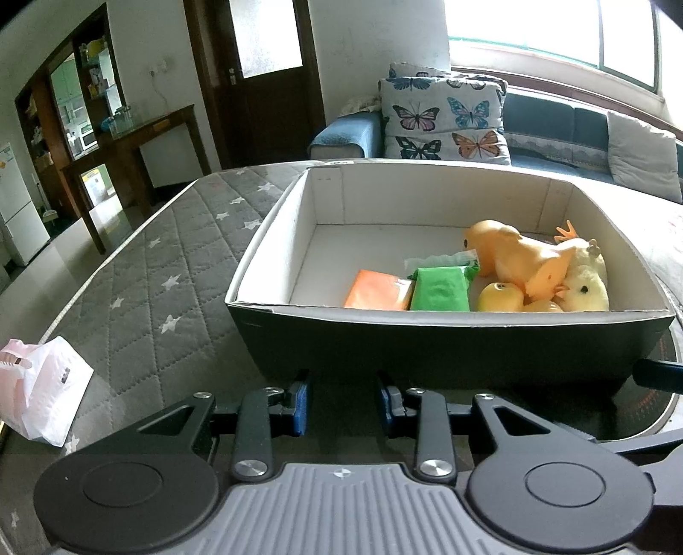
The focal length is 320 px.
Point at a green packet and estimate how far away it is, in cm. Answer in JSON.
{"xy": [441, 288], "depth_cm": 20.4}
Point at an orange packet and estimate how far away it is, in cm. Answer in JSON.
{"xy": [377, 290], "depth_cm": 22.0}
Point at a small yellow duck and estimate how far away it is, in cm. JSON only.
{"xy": [499, 297], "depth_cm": 18.9}
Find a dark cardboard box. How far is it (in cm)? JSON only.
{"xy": [448, 342], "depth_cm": 14.7}
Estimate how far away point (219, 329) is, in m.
0.248
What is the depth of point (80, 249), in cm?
218.9
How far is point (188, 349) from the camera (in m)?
0.235
